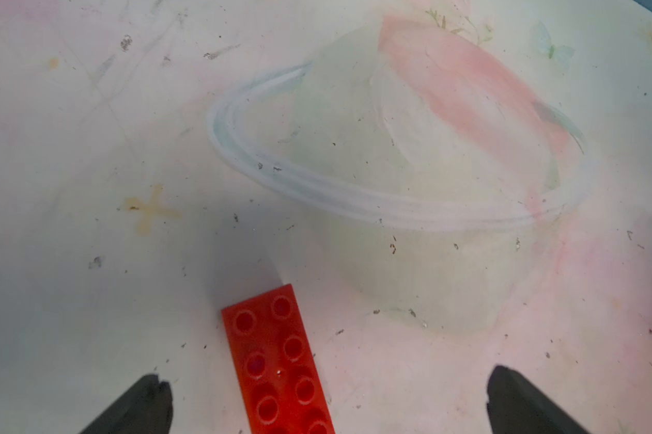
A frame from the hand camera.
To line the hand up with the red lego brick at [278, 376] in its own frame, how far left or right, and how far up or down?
Left: 2.1 cm, down: 4.4 cm
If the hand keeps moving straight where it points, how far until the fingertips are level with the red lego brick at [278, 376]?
3.1 cm
